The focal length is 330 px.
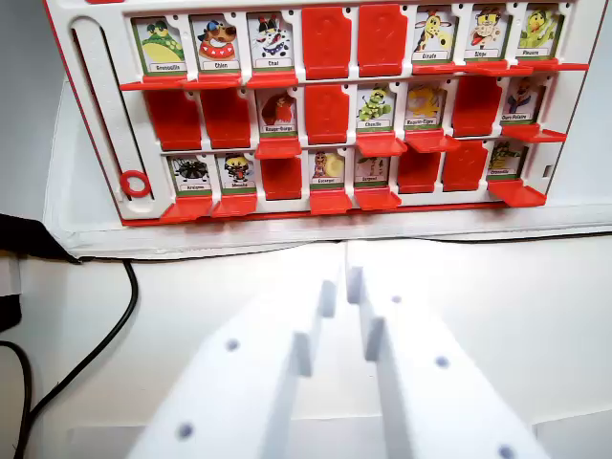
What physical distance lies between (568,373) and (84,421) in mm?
338

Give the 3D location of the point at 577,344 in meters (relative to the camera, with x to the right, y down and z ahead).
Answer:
(0.196, 0.093, 0.240)

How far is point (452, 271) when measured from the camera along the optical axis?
0.839 feet

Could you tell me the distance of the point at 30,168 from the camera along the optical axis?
0.25 m

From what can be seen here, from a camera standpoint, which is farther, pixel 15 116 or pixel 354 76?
pixel 15 116

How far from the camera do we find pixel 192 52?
0.638 feet

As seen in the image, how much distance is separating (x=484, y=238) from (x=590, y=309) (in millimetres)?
93

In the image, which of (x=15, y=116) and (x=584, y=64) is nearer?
(x=584, y=64)

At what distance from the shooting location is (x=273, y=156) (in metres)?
0.20

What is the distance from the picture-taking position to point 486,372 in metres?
0.23

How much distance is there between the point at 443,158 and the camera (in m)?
0.23

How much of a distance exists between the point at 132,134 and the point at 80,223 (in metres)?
0.10

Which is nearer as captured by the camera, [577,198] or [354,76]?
[354,76]

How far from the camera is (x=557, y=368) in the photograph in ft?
0.77

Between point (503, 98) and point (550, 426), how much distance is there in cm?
22.3

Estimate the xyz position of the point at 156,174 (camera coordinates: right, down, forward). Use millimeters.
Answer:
(-103, -29, 227)

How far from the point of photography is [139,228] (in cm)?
25.2
